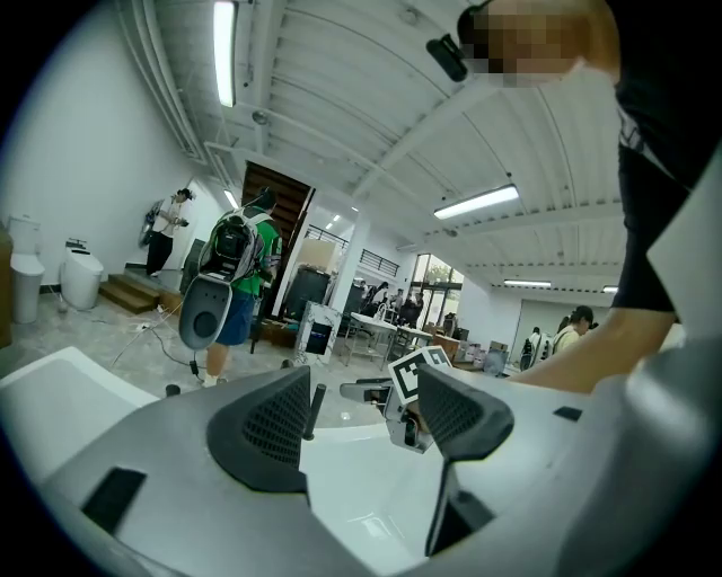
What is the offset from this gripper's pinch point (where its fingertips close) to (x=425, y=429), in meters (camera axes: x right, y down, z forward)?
(0.091, 0.183, 0.113)

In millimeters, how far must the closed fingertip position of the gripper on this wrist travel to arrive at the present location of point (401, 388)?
157

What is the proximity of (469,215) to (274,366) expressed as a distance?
3.58m

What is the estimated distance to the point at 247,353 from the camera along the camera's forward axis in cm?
174.4

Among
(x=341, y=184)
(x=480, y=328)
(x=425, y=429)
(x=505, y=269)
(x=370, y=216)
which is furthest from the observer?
(x=480, y=328)

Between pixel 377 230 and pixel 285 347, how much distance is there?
4014 mm

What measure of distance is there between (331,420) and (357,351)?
4.943 ft

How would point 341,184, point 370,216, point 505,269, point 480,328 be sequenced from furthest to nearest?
point 480,328
point 505,269
point 370,216
point 341,184

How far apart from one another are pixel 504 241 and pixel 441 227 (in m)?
1.30

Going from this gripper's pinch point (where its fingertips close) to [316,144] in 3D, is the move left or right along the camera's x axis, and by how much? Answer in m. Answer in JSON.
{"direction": "left", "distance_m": 0.703}

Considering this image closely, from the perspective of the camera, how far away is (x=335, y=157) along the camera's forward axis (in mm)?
2134

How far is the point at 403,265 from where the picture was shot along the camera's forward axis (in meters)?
5.02

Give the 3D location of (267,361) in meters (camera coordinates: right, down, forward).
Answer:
(-1.178, 0.899, 1.792)

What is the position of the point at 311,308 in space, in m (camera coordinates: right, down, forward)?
(-0.705, 0.281, 2.162)

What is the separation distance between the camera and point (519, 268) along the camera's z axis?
3336 millimetres

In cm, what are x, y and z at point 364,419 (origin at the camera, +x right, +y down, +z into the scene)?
(-0.9, 127.2, 138.2)

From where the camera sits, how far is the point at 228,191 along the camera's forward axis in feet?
10.29

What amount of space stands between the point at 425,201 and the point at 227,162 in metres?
3.83

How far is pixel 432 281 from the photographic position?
4.82 metres

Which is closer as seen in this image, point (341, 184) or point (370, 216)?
point (341, 184)

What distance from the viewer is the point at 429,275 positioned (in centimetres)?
487.6

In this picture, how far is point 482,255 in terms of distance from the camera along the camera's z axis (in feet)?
11.77

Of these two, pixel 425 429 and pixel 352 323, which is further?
pixel 352 323

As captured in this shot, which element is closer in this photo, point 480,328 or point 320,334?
point 320,334

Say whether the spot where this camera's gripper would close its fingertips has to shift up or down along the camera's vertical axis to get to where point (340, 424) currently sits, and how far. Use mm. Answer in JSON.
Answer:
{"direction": "down", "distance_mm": 1135}

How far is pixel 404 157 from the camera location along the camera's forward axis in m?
1.84

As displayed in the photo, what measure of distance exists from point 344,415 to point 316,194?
11.589 feet
